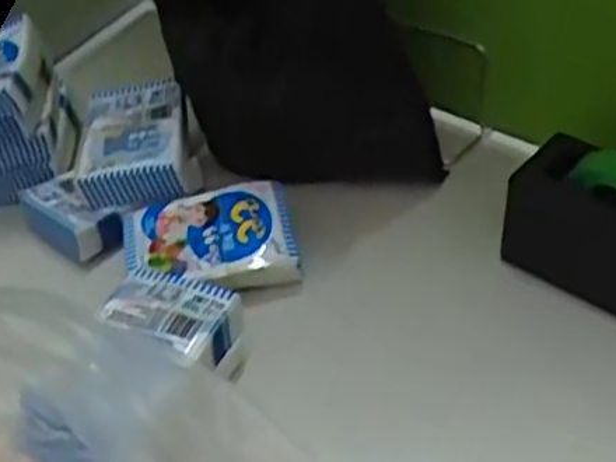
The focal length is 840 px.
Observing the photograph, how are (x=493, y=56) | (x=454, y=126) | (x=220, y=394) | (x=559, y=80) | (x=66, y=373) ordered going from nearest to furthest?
(x=66, y=373)
(x=220, y=394)
(x=559, y=80)
(x=493, y=56)
(x=454, y=126)

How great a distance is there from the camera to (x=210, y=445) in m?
0.384

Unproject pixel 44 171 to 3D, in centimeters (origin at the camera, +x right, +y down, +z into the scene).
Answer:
(-18.6, -4.2, 59.6)

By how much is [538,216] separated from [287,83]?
19.5 centimetres

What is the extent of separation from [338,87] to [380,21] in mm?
61

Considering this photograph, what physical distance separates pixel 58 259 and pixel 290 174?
0.172 meters

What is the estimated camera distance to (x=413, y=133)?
0.568m

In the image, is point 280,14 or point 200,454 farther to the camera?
point 280,14

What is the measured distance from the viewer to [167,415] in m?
0.369

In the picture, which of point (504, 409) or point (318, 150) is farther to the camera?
point (318, 150)

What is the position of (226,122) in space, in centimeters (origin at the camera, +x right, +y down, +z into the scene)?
(-5.5, -7.3, 56.8)

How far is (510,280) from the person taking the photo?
0.529 metres

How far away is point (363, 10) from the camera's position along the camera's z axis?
1.703 ft

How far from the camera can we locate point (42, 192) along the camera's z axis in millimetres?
582

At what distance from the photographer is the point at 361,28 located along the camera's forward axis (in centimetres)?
52.8

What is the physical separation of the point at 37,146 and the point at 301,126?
0.184 m

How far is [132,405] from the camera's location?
0.356 m

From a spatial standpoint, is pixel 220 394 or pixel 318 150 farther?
pixel 318 150

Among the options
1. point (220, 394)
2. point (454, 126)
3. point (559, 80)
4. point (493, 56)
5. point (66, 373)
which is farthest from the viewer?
point (454, 126)

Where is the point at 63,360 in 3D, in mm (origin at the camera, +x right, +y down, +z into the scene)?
(-99, 53, 344)

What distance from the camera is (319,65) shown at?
1.812 feet

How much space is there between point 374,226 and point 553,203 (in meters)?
0.136

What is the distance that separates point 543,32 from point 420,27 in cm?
16.8
